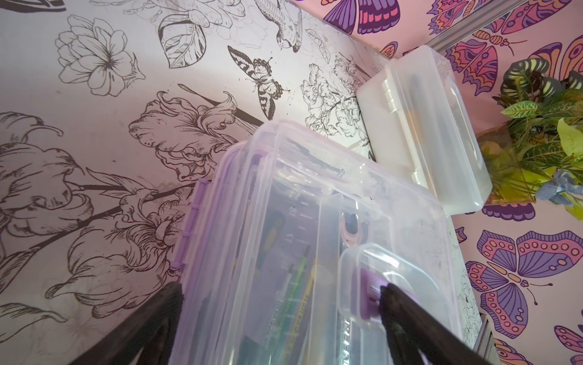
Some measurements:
**What distance is the lid at <424, 143> from the camera at?**
Depth: 0.332 m.

**Check whether the lid at <424, 143> lies right of the TCP. Write 1 for yes and 0 for no.**
1

